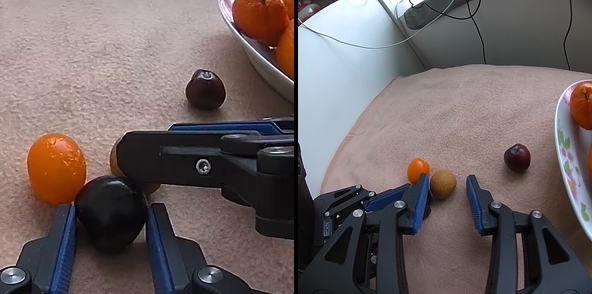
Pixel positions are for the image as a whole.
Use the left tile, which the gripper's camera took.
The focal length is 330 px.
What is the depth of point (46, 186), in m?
0.12
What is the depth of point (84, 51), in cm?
20.4
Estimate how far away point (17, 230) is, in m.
0.12
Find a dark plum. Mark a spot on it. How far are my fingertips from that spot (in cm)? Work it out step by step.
Where the fingertips would meet: pixel (111, 214), depth ≈ 13.1 cm
Dark plum: pixel (111, 212), depth ≈ 11.3 cm
Ahead = object depth − fingertip depth = 11.3 − 13.1 = -1.8 cm
Right of the fingertips ≈ 0.0 cm
Down from the fingertips ≈ -0.5 cm
Total distance = √(ahead² + right² + down²) = √((-1.8)² + 0.0² + (-0.5)²) = 1.9 cm
